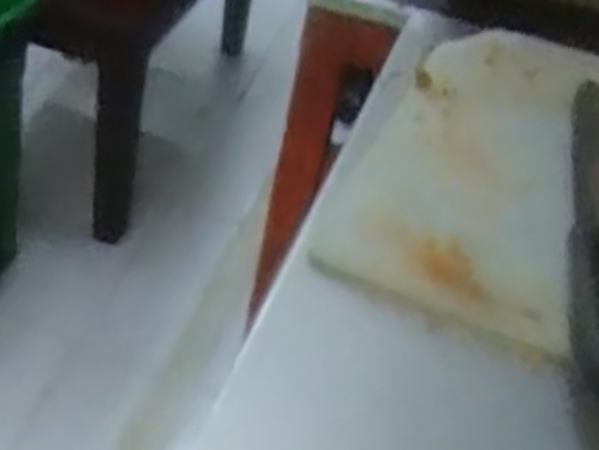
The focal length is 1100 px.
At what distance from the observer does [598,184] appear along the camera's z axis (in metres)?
0.79

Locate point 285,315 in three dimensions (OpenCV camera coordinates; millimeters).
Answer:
(-9, 56, 685)

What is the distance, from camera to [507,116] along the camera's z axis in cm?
86.4

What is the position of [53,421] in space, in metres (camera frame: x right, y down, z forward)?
(-0.381, 0.305, 1.669)

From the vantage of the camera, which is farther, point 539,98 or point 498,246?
point 539,98

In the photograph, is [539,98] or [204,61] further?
[204,61]

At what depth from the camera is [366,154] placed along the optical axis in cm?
81.0

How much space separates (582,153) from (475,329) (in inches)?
7.91

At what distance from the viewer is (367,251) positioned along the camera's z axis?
730 millimetres

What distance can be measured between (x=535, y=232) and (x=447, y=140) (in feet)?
0.37

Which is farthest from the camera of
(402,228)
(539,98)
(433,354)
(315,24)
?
(315,24)

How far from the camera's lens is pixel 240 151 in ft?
7.56

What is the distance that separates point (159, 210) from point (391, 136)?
4.562 feet

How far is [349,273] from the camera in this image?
0.72m

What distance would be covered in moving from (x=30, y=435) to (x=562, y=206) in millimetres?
1120

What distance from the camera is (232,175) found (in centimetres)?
226.5

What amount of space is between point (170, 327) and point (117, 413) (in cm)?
17.2

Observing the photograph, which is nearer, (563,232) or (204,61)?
(563,232)

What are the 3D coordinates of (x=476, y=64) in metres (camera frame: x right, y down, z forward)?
(0.145, -0.132, 0.923)

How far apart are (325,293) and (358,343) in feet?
0.13

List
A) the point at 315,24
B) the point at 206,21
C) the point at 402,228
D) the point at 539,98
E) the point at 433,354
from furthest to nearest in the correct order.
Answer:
the point at 206,21 → the point at 315,24 → the point at 539,98 → the point at 402,228 → the point at 433,354

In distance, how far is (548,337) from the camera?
0.69 m

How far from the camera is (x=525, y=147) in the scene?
832 millimetres
